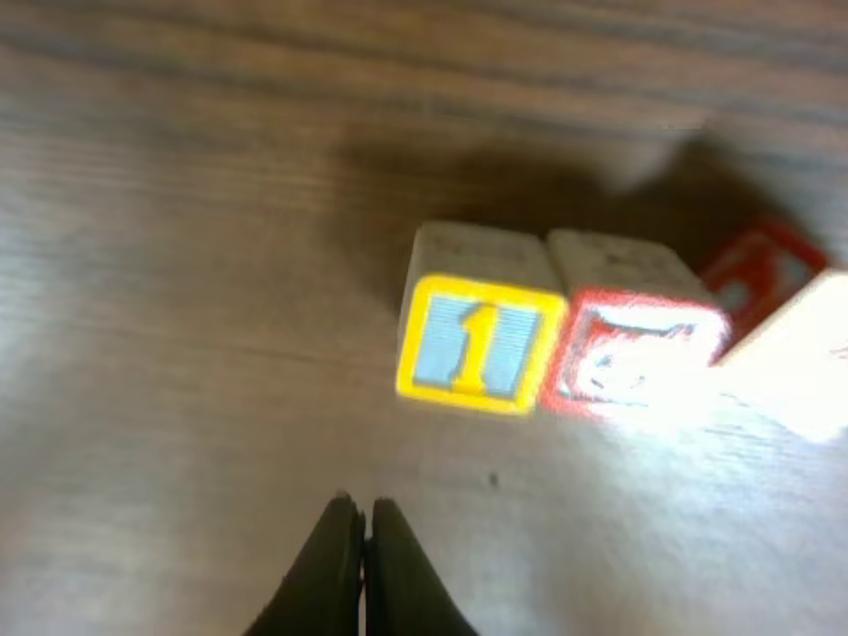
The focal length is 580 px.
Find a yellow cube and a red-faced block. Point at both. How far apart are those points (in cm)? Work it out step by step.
Yellow cube: pixel (484, 299), depth ~ 11.4 cm
Red-faced block: pixel (645, 333), depth ~ 11.4 cm
Difference in the image plane ~ 3.3 cm
Depth difference = 11.4 - 11.4 = 0.0 cm
Straight-line distance = sqrt(difference in the image plane**2 + depth difference**2) = sqrt(3.3**2 + 0.0**2) = 3.3 cm
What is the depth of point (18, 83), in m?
0.133
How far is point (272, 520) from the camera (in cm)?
19.7
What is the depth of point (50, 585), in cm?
23.0
